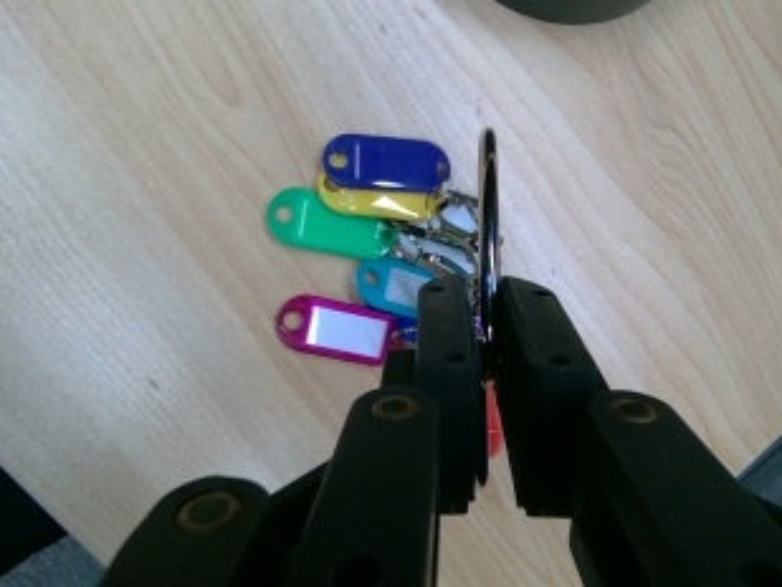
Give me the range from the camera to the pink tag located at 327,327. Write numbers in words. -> Eight inches
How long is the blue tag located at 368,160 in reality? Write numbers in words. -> Two inches
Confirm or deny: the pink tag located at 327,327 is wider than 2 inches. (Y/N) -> N
